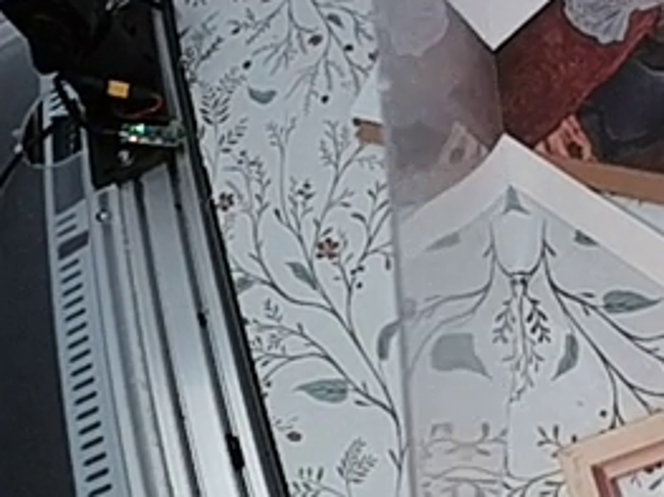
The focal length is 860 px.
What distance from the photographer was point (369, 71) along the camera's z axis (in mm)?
599

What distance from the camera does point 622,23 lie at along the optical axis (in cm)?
53.2

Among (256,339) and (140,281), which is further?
(140,281)

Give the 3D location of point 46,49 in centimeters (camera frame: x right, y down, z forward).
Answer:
(-20.9, -14.1, 59.2)

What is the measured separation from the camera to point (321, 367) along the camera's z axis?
49.9cm

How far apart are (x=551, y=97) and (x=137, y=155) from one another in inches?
11.92

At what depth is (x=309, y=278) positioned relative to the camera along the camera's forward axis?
53.2 centimetres

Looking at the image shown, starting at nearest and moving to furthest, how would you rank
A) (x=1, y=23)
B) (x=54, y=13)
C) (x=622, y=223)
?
(x=622, y=223)
(x=54, y=13)
(x=1, y=23)

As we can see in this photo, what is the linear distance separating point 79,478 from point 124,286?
0.446 feet

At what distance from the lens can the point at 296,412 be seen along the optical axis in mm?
490

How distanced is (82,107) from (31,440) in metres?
0.276

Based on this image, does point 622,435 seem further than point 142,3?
No

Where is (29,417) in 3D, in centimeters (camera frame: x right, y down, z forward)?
(-20.7, 11.6, 55.8)

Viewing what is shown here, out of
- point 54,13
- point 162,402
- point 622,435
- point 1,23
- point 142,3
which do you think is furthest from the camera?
point 1,23

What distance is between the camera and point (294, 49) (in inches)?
25.13

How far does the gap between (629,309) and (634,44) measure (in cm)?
18.6

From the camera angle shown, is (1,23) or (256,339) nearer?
(256,339)

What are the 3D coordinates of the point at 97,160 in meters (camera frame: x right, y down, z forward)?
(-0.181, -0.066, 0.645)

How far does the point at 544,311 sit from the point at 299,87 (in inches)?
10.12

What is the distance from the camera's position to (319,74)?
61.5cm

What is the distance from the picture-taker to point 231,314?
1.773 feet

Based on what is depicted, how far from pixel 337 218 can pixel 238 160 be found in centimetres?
9.9

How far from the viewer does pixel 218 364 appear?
0.524 metres
